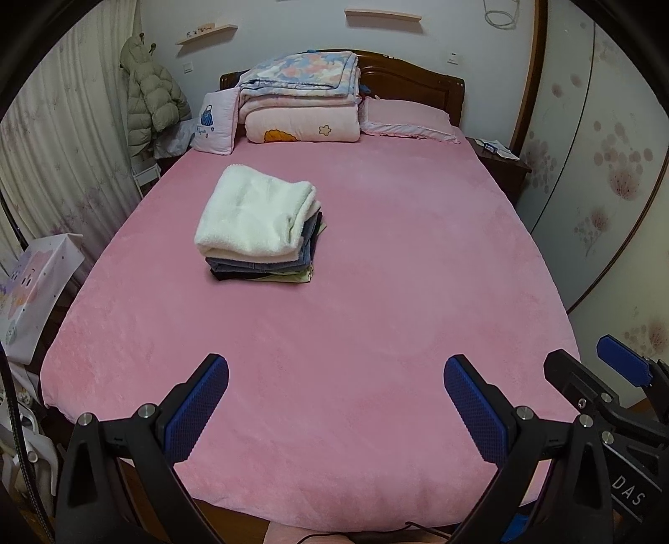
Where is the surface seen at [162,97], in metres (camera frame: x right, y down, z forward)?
(-1.138, -1.240, 1.087)

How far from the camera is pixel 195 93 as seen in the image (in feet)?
4.681

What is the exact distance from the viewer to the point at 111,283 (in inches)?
23.34

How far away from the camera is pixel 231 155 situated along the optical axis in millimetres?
1139

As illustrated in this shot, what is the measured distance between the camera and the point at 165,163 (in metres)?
1.505

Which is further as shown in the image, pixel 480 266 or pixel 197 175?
pixel 197 175

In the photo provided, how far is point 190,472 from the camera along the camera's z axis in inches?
12.59

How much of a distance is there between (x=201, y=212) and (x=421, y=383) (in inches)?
33.66

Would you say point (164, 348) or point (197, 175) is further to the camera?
point (197, 175)

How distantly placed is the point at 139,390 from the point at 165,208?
0.736 meters

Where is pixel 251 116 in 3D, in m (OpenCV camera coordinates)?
(-0.435, -0.888, 1.114)

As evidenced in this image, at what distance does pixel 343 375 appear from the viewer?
0.467 metres

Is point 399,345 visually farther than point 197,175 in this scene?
No

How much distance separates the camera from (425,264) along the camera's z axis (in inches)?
25.55

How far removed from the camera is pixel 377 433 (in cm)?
39.4

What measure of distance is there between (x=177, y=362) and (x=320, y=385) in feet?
1.022

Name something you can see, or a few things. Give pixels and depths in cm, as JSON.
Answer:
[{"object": "bed", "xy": [376, 271], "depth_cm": 63.0}]

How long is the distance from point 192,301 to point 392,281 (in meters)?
0.493
